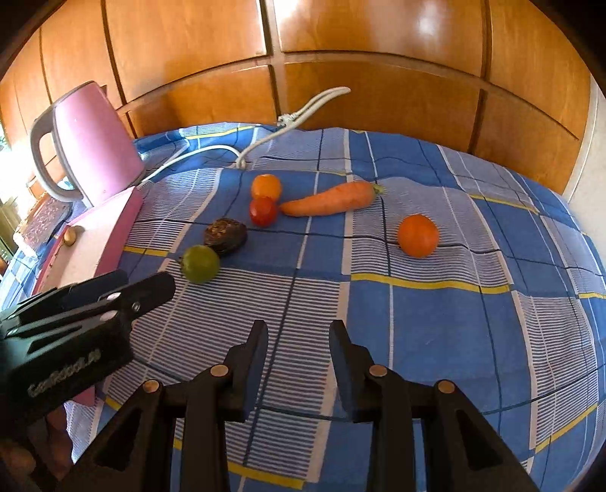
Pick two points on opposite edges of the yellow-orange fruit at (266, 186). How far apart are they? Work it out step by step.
Real span ≈ 3.4 cm
Edge pixels: (251, 184), (282, 189)
Span in the image = √((282 − 251)² + (189 − 184)²) = 31 px
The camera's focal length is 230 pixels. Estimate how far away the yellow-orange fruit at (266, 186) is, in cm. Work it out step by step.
Depth = focal length × real span / span in the image = 230 × 3.4 / 31 = 25.2 cm
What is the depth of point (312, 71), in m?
0.295
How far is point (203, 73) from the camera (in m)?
0.305
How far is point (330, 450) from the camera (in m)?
0.102
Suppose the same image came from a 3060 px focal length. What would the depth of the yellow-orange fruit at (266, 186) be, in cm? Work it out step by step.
Depth = focal length × real span / span in the image = 3060 × 3.4 / 31 = 335.6 cm
